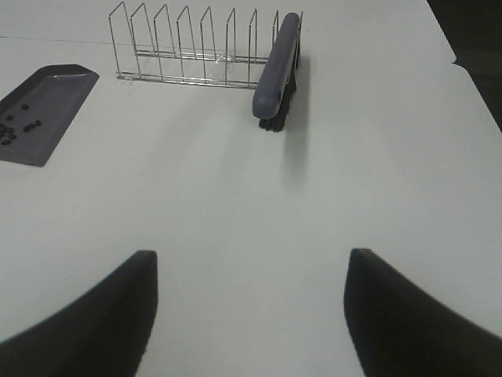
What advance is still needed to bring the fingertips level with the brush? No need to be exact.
Estimated 16 in.
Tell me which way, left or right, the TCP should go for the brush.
I'd say right.
